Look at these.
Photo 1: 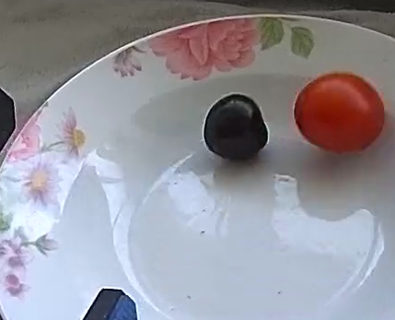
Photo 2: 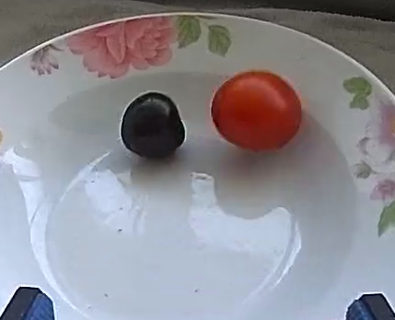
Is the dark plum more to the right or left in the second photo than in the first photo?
Left.

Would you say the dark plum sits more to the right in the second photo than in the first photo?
No.

